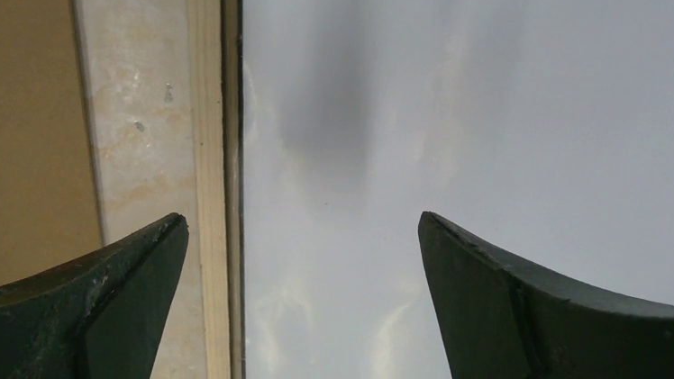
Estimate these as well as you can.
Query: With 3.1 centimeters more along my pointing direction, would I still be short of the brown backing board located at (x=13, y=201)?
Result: Yes.
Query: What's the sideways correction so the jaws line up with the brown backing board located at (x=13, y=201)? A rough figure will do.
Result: Left 17 centimeters.
